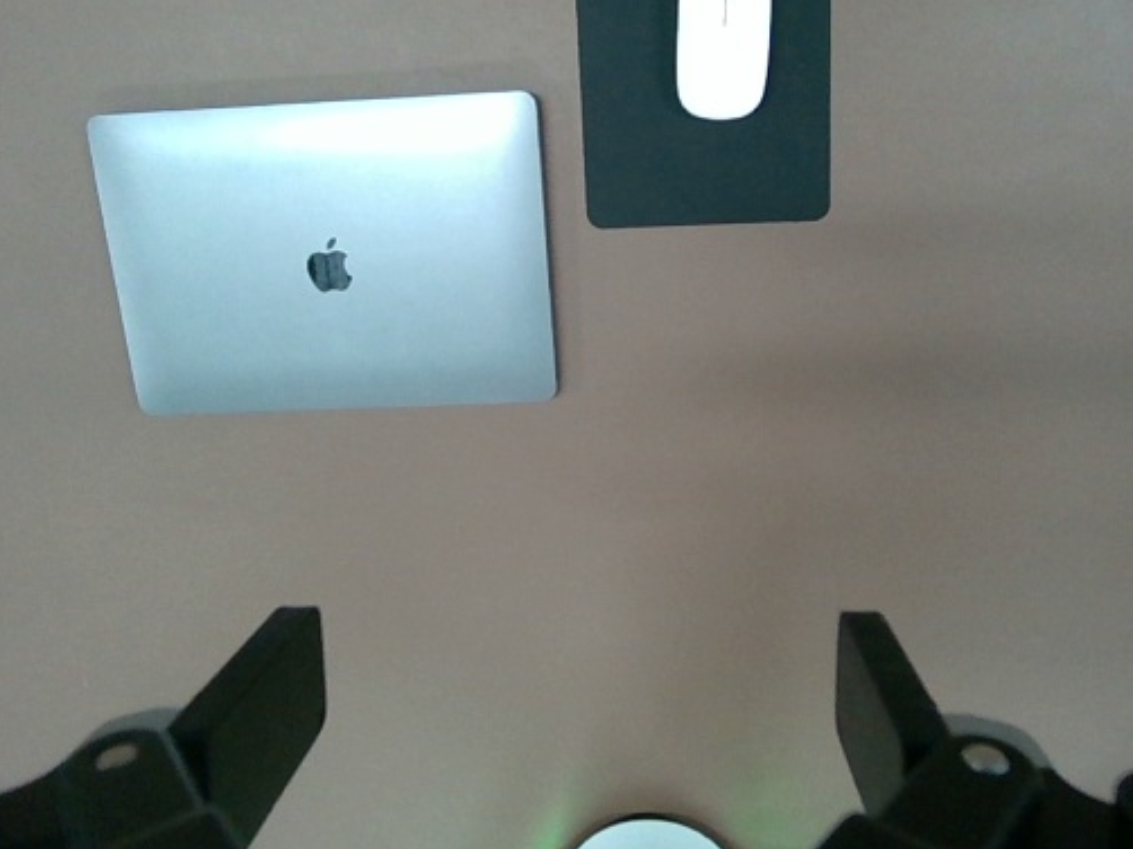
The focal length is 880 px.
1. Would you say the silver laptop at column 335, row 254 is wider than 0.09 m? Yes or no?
yes
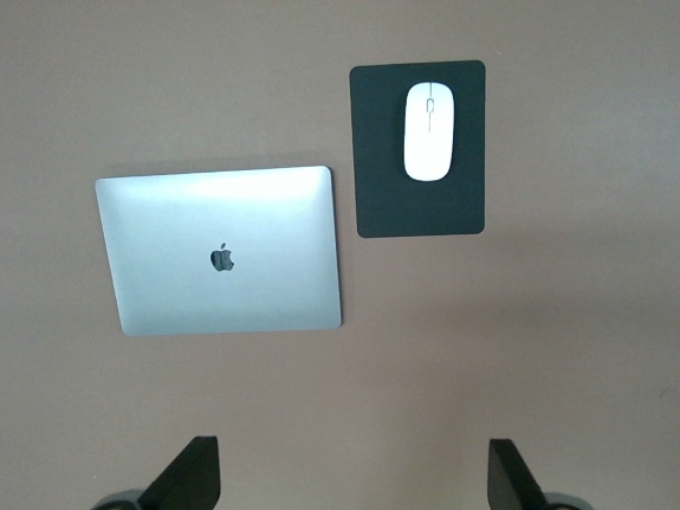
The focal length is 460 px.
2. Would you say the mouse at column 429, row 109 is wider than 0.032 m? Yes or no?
yes
